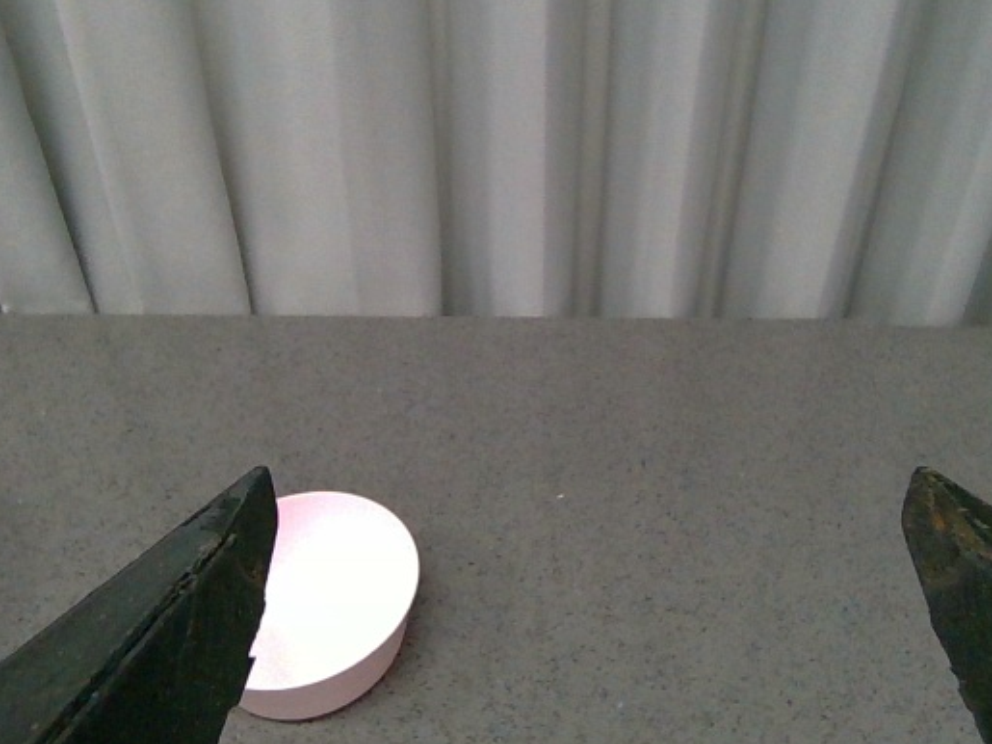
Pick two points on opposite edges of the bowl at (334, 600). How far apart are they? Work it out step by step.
Physical size ≈ 11.7 cm
Edges: (315, 718), (357, 496)
Size in pixels = √((357 - 315)² + (718 - 496)²) = 226 px
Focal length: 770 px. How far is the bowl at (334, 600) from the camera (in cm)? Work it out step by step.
Distance = focal length × physical size / size in pixels = 770 × 11.7 / 226 = 39.9 cm
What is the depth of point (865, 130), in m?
0.62
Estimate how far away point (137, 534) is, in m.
0.48
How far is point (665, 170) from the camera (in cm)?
65.1
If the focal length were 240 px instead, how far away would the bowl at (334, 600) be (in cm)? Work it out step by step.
Distance = focal length × physical size / size in pixels = 240 × 11.7 / 226 = 12.4 cm
